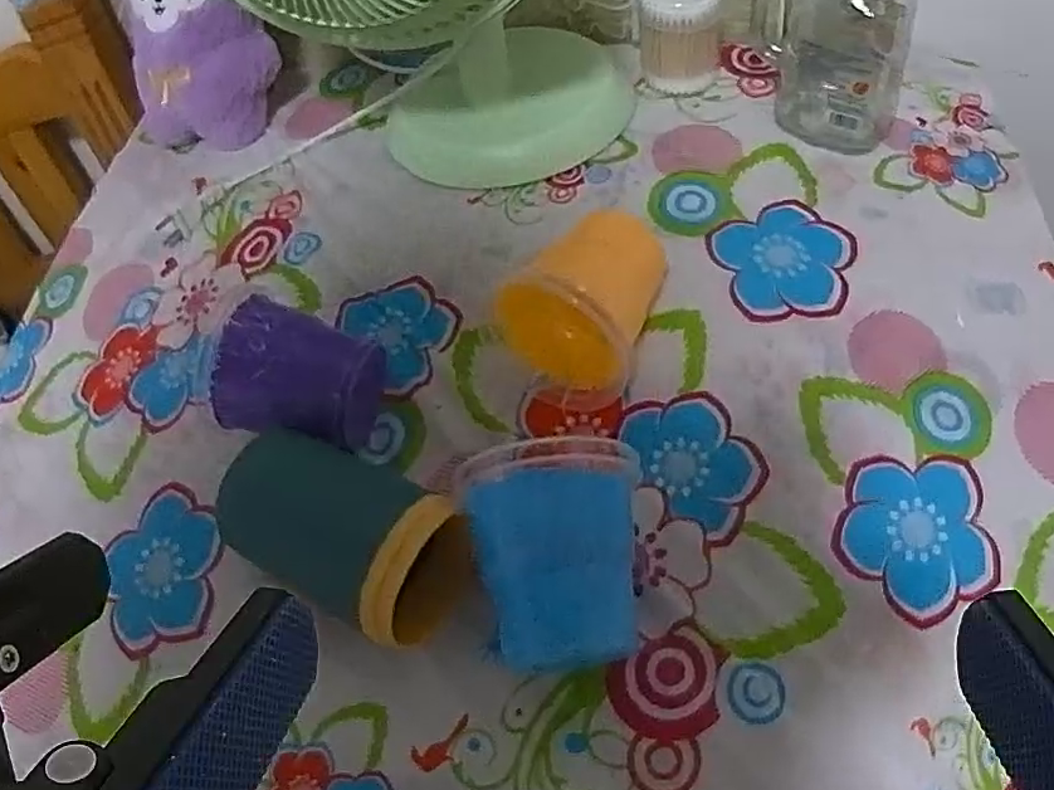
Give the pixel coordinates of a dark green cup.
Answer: (341, 536)
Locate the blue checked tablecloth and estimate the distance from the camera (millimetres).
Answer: I don't see a blue checked tablecloth.
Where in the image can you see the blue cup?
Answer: (551, 557)
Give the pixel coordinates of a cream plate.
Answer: I can't see the cream plate here.
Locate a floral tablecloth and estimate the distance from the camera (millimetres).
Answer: (894, 347), 396 mm
